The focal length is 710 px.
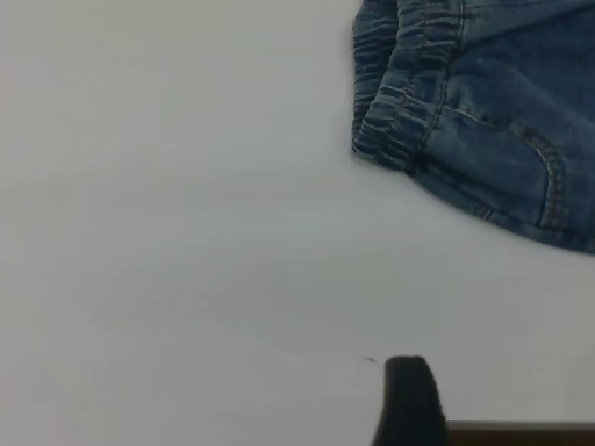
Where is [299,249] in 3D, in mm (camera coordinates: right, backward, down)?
(1, -452, 17)

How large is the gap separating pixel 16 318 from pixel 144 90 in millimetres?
191

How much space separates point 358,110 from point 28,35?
27.0cm

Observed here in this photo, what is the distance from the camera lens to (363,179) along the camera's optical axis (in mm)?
478

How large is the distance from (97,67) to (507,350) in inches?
14.12

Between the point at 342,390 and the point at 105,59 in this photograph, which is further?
the point at 105,59

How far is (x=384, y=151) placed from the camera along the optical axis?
462 mm

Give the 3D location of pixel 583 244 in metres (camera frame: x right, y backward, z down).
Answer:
(0.175, -0.433, 0.013)

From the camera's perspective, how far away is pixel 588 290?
1.385ft

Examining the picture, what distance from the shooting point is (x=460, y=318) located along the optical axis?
0.418 meters

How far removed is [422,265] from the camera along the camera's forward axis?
1.441ft

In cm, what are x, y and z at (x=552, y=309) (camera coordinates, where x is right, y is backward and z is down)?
(15.1, -41.7, 5.1)

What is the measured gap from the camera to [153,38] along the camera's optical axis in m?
0.556

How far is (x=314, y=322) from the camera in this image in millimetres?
424

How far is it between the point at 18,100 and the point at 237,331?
0.255m

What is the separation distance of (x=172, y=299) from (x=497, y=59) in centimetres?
26.6

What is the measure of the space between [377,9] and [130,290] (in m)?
0.269

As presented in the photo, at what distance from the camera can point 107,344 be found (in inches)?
16.75

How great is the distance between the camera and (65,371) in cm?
41.8
